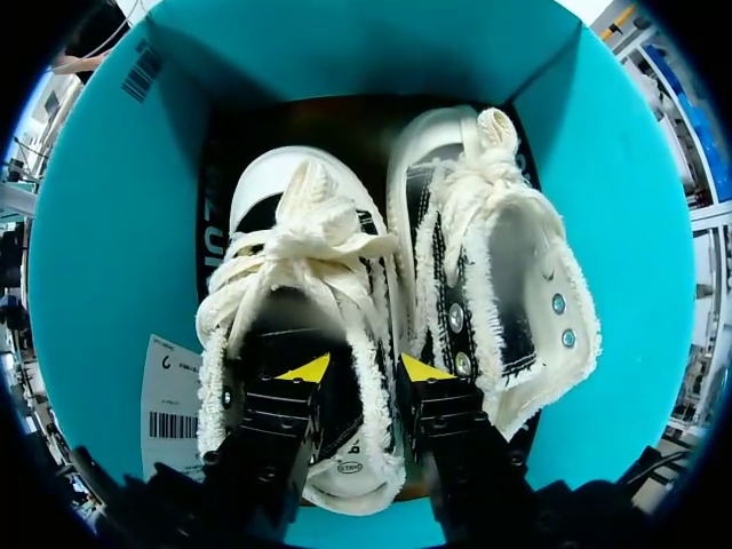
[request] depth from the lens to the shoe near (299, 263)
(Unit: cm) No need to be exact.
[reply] 8
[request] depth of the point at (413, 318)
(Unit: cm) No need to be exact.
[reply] 12
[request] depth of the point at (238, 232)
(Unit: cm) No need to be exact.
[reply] 11
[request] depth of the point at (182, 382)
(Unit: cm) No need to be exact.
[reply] 9
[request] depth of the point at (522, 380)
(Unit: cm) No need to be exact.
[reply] 8
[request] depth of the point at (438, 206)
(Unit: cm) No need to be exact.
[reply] 11
